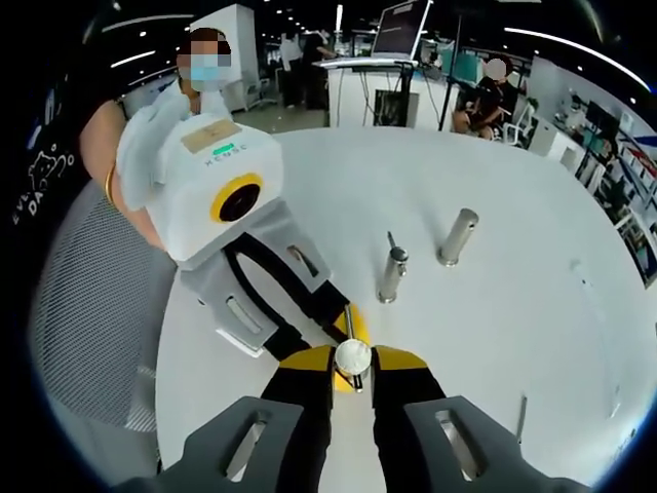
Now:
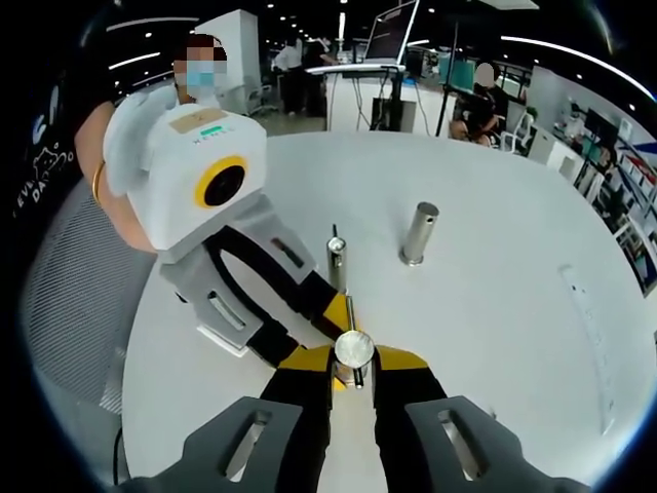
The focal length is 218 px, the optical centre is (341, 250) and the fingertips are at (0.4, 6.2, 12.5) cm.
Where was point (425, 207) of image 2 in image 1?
[466, 214]
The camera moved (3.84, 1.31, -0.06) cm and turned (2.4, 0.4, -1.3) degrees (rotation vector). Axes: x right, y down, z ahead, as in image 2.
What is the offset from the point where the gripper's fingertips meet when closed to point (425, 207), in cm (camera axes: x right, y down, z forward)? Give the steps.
In image 1: (466, 214)
Lens distortion: too large to triangulate
Depth by eye ≈ 17.0 cm
Right of the camera ≈ 7.0 cm
Down from the camera ≈ -3.5 cm
Offset = (right, down, depth) - fingertips = (7.0, -3.5, 17.0) - (0.4, 6.2, 12.5) = (6.6, -9.7, 4.5) cm
Would closing now pinch that exact spot? no
